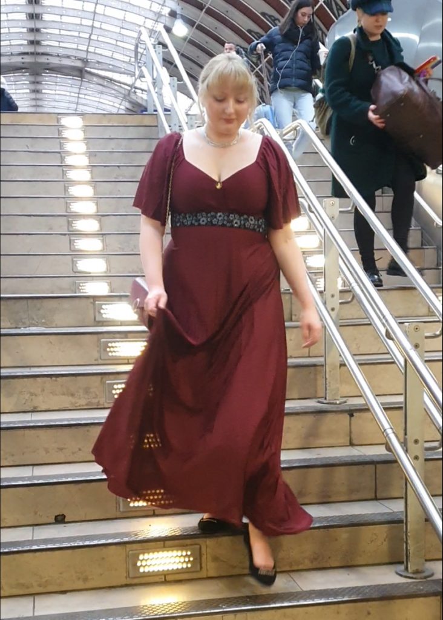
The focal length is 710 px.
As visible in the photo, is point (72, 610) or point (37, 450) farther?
point (37, 450)

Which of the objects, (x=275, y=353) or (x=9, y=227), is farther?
(x=9, y=227)

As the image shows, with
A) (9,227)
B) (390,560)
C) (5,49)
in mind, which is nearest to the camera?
(390,560)

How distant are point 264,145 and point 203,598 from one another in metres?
1.32

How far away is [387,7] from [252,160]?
76 cm

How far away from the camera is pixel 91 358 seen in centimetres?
320

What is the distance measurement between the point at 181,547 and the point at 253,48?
2.51 metres

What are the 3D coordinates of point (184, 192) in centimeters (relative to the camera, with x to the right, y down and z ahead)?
(-10, -33, 201)

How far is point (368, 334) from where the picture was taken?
3.34 meters

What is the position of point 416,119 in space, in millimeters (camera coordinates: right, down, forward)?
(284, -278, 1043)

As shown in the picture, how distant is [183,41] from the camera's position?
9.96 ft

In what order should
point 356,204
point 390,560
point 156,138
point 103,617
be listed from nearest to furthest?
point 103,617
point 390,560
point 356,204
point 156,138

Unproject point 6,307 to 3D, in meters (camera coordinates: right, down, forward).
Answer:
(-1.04, -0.01, 3.44)

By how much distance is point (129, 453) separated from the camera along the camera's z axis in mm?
1964

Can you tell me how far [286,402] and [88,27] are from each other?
120 inches

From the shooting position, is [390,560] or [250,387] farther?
[390,560]

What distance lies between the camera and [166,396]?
201 cm

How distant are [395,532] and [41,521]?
1168 mm

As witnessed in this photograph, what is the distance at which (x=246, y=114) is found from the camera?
1.93 meters

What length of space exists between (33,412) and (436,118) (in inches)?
96.2

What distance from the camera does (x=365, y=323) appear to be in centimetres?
336

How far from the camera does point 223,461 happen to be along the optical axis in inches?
75.9

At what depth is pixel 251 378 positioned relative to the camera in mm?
1981
